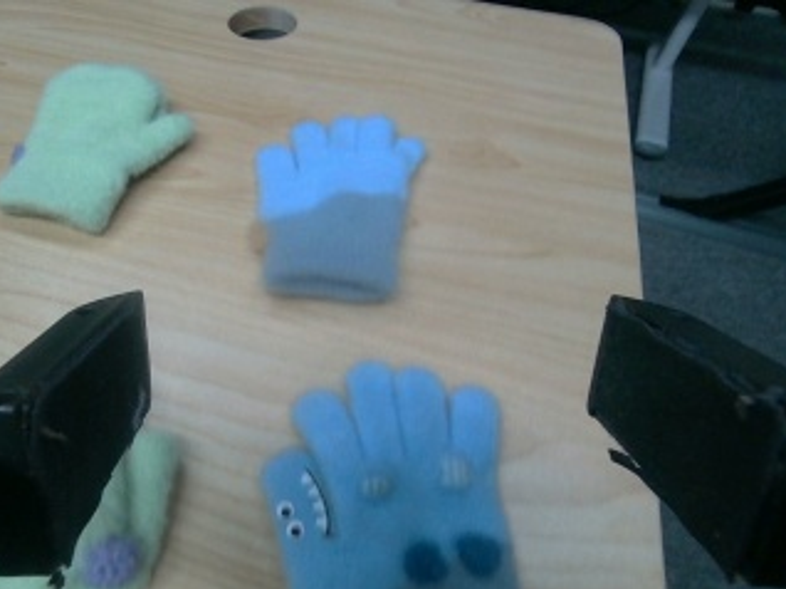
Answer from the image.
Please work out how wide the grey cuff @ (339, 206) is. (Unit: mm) about 57 millimetres
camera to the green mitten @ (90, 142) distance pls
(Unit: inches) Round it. about 11 inches
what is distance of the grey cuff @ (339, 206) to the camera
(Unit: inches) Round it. about 10 inches
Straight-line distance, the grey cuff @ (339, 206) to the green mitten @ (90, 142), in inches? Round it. about 5 inches
